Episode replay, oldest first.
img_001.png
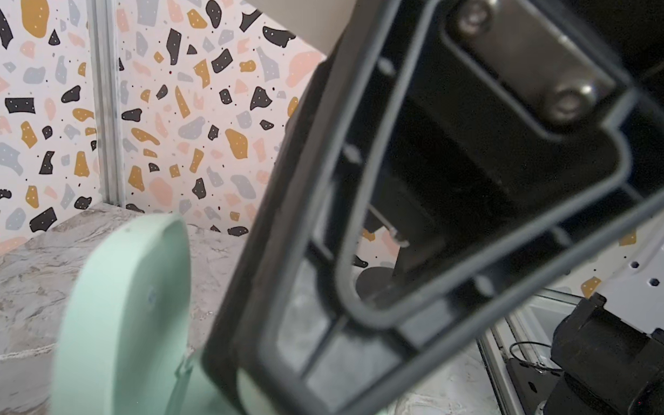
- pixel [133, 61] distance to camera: 0.65 meters.
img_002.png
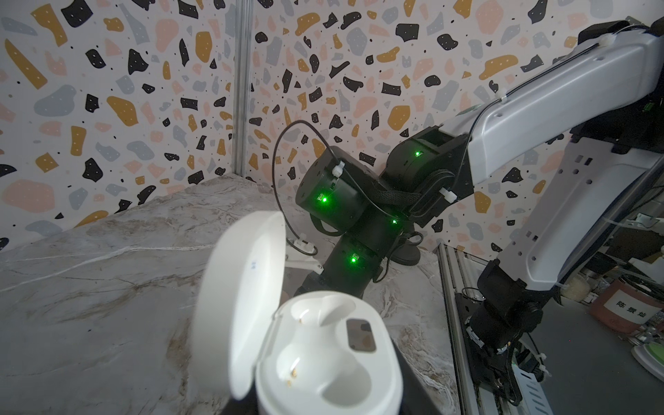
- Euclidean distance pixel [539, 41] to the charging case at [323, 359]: 0.75 meters.
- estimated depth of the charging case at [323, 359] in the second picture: 0.07 meters.
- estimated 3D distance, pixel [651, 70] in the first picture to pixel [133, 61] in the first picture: 0.77 meters.
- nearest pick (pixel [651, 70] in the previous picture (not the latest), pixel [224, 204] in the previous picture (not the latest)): Pixel [651, 70] in the previous picture (not the latest).
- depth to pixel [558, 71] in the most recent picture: 0.22 meters.
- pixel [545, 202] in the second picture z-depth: 0.32 meters.
